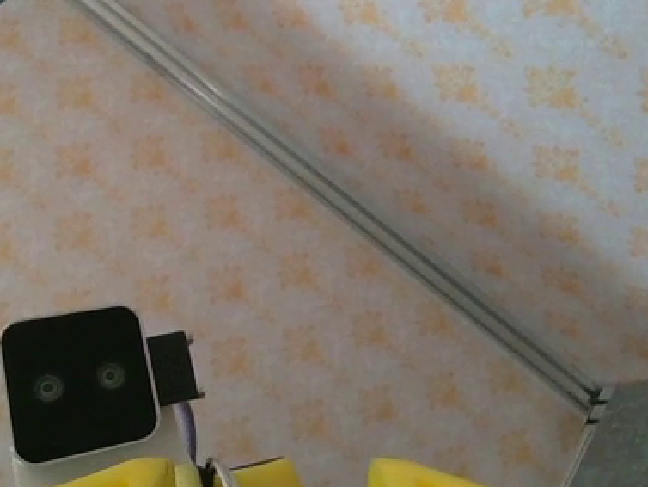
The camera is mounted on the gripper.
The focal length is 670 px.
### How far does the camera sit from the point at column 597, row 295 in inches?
around 30.7 in

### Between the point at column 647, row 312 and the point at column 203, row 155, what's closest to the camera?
the point at column 647, row 312

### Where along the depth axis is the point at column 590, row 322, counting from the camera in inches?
around 32.7 in

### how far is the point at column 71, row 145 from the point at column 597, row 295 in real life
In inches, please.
around 25.7 in

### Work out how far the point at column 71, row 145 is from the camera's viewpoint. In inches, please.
around 32.5 in

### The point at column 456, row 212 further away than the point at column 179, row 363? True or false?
true

